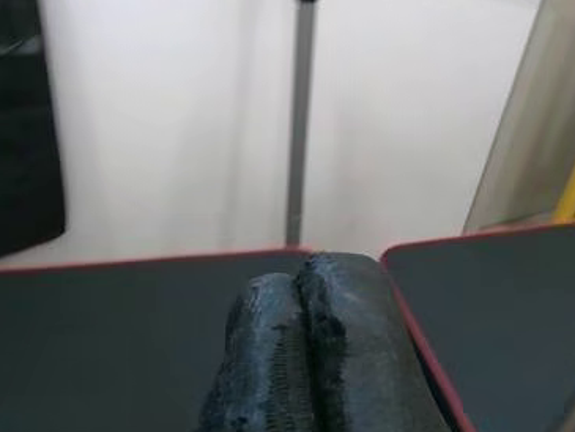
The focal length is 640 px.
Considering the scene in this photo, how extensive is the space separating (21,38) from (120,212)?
0.972 ft

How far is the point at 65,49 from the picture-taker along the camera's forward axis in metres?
0.68

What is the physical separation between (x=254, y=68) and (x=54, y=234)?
1.049 ft

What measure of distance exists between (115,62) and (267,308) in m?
0.69

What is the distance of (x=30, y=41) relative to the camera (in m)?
0.61

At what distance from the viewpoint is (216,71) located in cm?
78.2

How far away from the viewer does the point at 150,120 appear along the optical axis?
78.5 cm

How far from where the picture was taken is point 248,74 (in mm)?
803

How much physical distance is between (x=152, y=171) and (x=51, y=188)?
0.491ft

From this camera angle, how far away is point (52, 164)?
0.70 meters

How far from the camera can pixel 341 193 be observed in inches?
38.80

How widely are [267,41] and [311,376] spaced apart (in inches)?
29.41

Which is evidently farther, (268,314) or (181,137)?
(181,137)

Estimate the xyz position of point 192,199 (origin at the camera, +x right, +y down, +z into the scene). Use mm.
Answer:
(-131, -23, 884)

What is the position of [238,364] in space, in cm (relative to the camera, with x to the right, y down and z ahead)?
(-0.6, 1.8, 7.9)

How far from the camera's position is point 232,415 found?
70 mm

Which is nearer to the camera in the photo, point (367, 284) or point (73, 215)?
point (367, 284)

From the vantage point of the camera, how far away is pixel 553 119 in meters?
1.22

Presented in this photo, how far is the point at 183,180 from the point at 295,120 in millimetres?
203

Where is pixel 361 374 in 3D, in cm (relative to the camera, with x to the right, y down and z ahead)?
(0.8, 1.7, 7.0)
